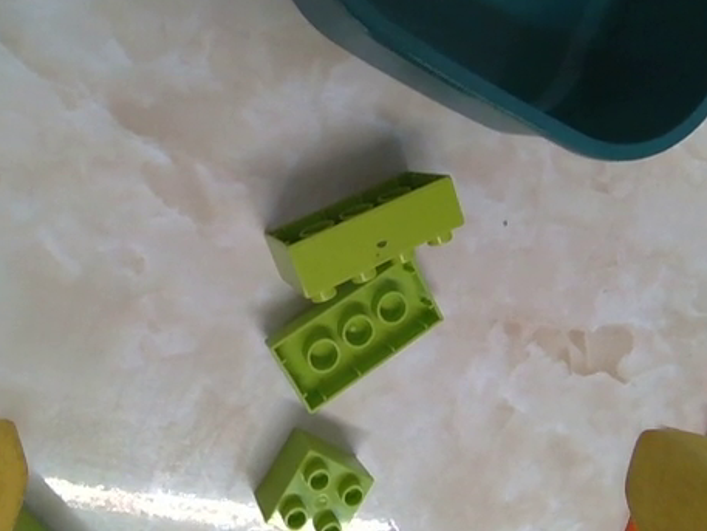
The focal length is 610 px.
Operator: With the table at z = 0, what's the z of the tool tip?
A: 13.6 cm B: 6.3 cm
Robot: A
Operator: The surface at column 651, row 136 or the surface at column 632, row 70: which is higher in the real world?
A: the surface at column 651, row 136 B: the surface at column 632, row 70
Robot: A
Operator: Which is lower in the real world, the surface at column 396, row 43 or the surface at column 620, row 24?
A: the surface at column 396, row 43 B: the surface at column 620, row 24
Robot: B
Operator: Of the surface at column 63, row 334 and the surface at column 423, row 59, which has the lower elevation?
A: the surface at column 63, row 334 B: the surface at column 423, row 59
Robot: A
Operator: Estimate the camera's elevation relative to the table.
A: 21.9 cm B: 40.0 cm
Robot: A
